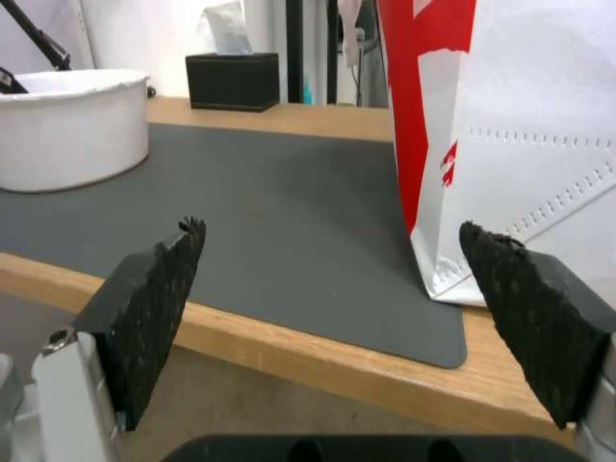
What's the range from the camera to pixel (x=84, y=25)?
~939 mm
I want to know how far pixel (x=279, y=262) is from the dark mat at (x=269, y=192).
~131 mm
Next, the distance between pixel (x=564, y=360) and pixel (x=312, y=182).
~347 mm
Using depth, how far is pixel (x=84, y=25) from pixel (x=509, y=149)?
~1184 mm
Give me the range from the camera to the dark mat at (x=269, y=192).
~395 mm
